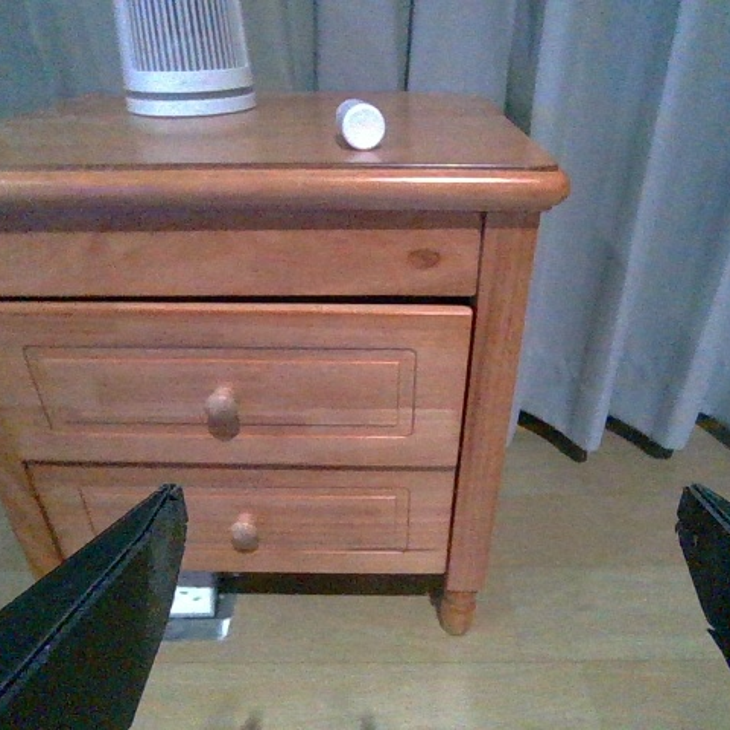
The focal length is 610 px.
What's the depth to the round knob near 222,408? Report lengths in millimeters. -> ~472 millimeters
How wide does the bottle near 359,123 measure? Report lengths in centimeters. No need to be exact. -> ~3 centimeters
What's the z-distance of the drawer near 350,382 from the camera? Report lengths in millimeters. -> ~466 millimeters
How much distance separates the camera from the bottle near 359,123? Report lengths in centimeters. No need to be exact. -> ~42 centimeters
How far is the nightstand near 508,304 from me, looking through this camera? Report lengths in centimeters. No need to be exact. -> ~44 centimeters
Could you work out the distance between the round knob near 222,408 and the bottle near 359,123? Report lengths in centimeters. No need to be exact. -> ~23 centimeters
